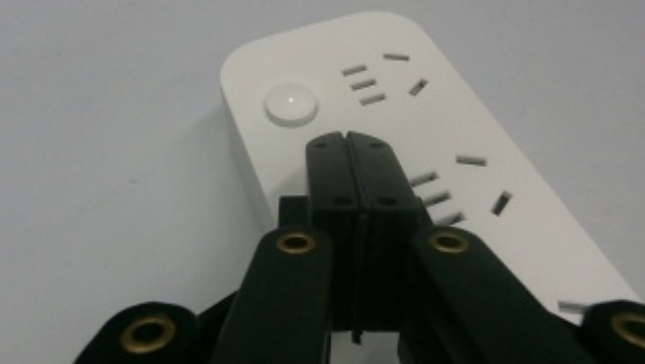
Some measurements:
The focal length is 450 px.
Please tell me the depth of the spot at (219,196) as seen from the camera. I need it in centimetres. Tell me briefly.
The range from the camera to the spot at (219,196) is 14.9 cm.
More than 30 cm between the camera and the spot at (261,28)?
No.
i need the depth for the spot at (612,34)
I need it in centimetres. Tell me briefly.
The spot at (612,34) has a depth from the camera of 19.4 cm.
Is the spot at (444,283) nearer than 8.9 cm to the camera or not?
Yes.
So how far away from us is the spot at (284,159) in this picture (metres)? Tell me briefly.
The spot at (284,159) is at a depth of 0.118 m.
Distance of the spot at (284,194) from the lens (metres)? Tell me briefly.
The spot at (284,194) lies at roughly 0.102 m from the camera.
